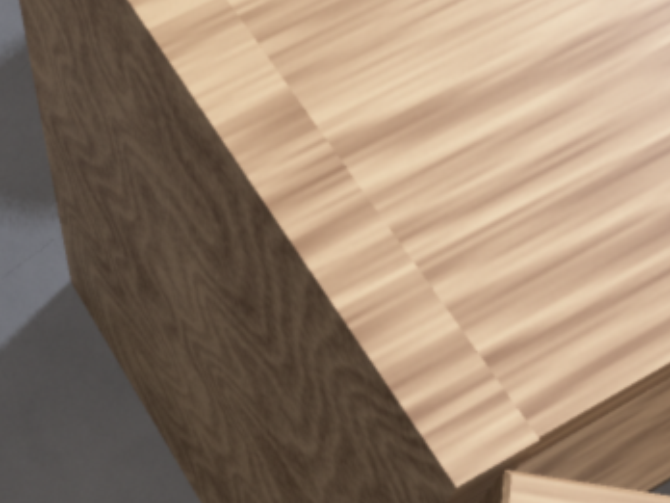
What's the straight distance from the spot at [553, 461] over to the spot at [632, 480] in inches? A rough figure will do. 1 inch.
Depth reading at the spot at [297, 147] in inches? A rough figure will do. 9 inches.
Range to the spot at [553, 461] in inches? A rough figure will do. 18 inches.
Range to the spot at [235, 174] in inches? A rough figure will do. 9 inches.
